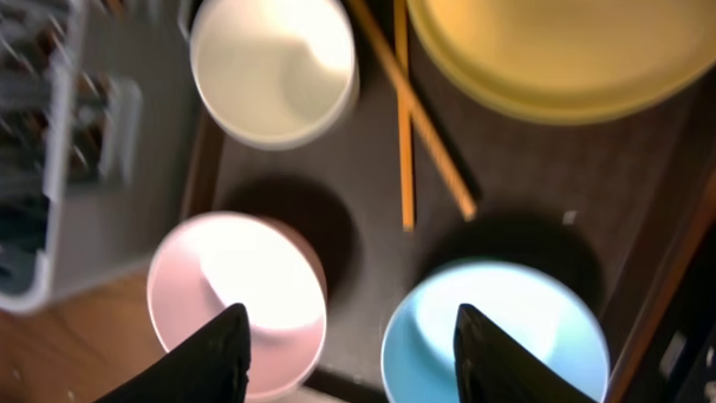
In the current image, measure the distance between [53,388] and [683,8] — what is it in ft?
1.76

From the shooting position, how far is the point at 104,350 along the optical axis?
315 millimetres

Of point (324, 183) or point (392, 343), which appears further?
point (324, 183)

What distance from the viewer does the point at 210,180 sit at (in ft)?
0.89

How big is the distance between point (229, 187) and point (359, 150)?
3.85 inches

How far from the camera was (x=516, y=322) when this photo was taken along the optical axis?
9.63 inches

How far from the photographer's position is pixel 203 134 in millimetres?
264

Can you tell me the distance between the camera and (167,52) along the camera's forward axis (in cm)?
22.2

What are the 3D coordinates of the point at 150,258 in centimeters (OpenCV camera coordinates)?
(-14.5, 4.0, 26.4)

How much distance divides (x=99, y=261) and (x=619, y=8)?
1.093 feet

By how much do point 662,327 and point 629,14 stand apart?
7.28 inches

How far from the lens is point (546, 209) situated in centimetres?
24.0

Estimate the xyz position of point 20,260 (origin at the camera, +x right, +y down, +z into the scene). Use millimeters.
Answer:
(-206, 36, 226)

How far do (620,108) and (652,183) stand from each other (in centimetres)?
5.4

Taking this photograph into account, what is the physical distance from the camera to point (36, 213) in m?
0.27

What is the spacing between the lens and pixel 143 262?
0.26 meters

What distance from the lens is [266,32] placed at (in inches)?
7.39

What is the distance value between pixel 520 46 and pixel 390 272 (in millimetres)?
162

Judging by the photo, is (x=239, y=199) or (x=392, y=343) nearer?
(x=392, y=343)

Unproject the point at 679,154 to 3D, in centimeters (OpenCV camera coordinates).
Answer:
(18.5, -2.7, 22.4)

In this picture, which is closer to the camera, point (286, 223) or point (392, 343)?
point (392, 343)
